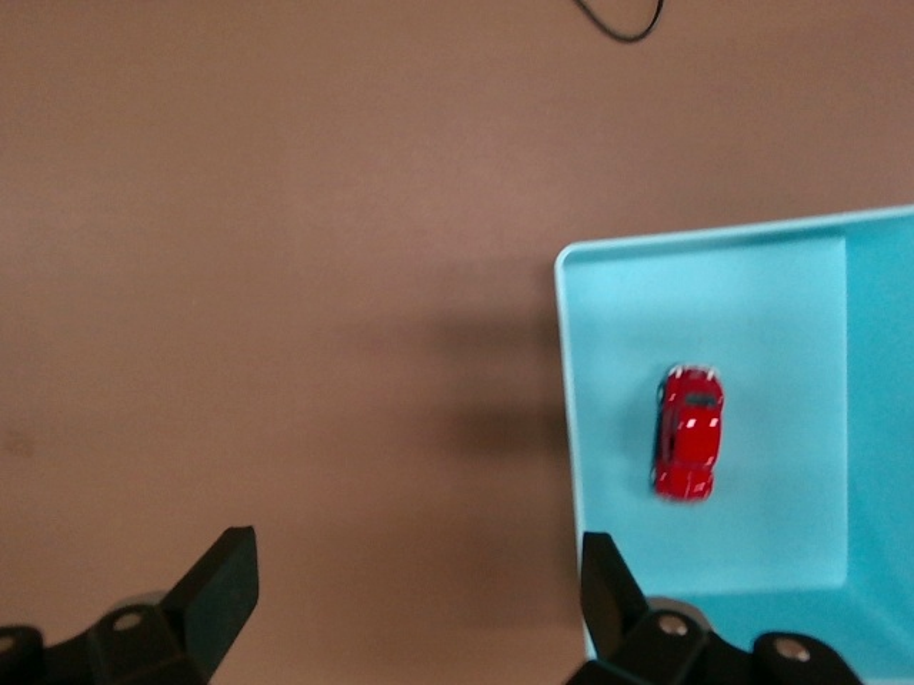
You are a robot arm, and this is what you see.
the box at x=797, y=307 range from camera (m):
0.434
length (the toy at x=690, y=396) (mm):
107
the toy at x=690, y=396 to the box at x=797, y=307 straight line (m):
0.114
